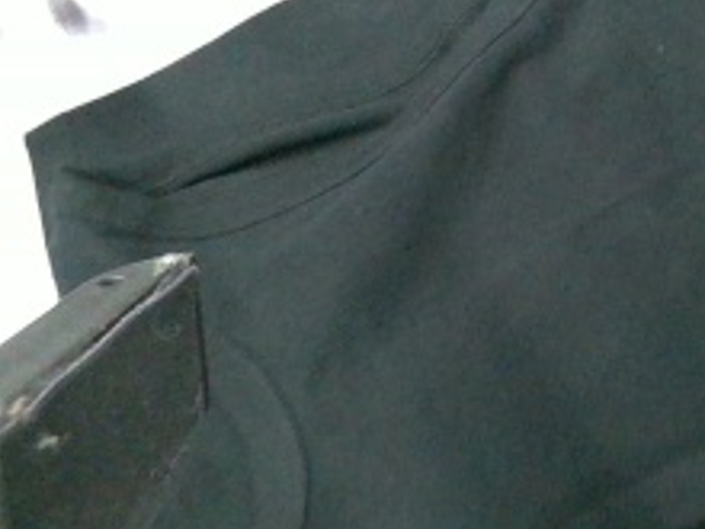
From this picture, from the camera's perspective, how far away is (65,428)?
0.069 metres

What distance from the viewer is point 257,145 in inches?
10.96

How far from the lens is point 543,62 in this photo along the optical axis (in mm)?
257

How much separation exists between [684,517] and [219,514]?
0.125 metres

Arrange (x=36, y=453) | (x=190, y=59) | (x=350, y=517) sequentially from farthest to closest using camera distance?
(x=190, y=59) > (x=350, y=517) > (x=36, y=453)

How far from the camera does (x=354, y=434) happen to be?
20.6 centimetres

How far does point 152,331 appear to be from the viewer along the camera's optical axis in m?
0.083

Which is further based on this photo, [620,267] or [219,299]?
[219,299]

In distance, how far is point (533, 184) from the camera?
23.0 cm

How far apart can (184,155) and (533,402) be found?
17.1cm

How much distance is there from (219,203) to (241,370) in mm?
70

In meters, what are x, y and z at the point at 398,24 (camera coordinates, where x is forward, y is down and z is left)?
(0.293, -0.103, -0.020)

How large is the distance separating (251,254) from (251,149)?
5.0 cm

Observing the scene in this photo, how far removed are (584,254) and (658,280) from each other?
0.079 feet

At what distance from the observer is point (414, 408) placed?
203 mm

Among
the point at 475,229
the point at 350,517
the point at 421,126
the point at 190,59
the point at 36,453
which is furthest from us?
the point at 190,59

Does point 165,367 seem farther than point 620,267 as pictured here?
No

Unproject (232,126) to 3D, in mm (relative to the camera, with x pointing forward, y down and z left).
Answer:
(289, -56, 47)

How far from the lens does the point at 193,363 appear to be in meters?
0.092

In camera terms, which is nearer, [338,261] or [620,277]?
[620,277]

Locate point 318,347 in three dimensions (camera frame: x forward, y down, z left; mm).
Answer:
(224, 26, 9)

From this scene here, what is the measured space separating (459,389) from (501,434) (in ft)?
0.060

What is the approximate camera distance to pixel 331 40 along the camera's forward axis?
0.299 m
